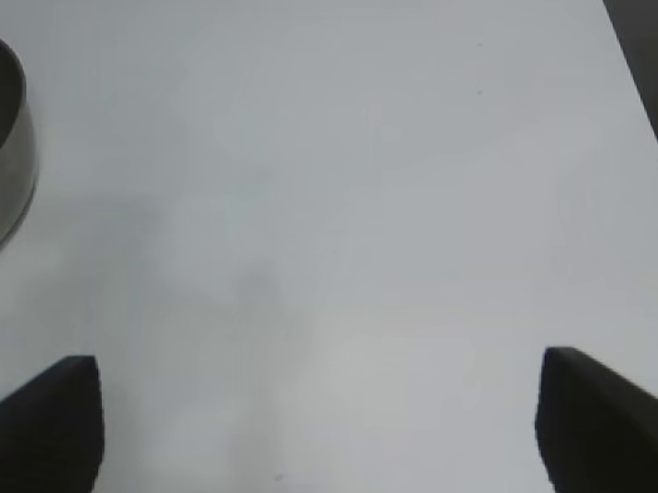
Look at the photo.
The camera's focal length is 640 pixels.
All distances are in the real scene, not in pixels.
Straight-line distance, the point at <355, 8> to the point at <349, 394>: 35.4 centimeters.
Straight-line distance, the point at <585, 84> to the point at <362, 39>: 17.4 centimeters.
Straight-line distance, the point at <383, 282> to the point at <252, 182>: 11.6 centimeters.
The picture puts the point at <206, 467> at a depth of 31.5 centimeters.
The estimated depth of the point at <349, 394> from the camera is 33.8 centimeters.
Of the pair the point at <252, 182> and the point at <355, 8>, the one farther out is the point at <355, 8>.
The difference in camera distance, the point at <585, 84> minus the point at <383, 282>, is 10.6 centimeters.
